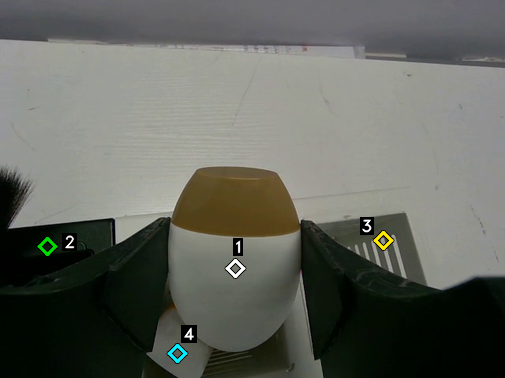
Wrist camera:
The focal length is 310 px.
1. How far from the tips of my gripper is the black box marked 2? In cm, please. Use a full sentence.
The straight-line distance between the gripper tips and the black box marked 2 is 9.7 cm.
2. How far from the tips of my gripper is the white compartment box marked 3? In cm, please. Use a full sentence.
The white compartment box marked 3 sits 12.7 cm from the gripper's fingertips.
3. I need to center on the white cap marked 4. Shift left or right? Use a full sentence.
Relative to my fingers, the white cap marked 4 is on my left.
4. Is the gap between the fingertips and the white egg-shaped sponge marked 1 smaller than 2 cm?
no
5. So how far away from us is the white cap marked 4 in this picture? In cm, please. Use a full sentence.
The image puts the white cap marked 4 at a depth of 13.7 cm.
